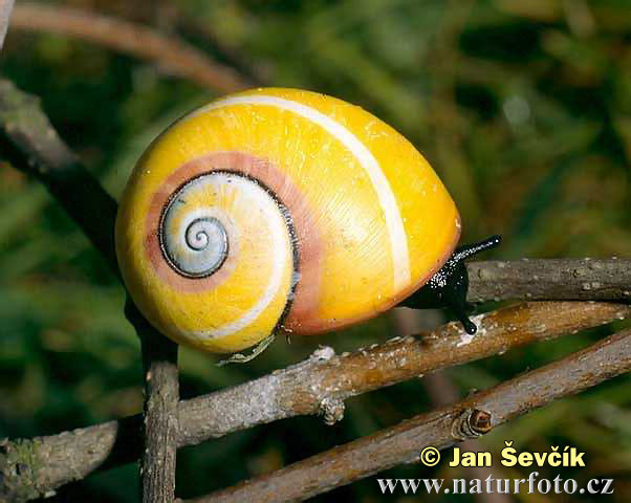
Tip to tip, the snail measures about 1.0 inches.
The snail measures 0.6 inches across.
